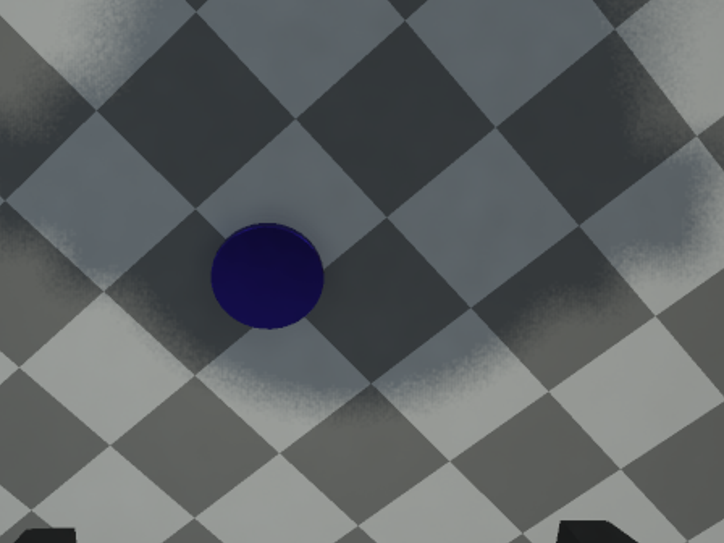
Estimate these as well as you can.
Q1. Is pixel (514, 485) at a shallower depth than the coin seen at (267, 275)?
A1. no

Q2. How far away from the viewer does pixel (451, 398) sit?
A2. about 170 millimeters

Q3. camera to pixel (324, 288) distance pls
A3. about 159 millimeters

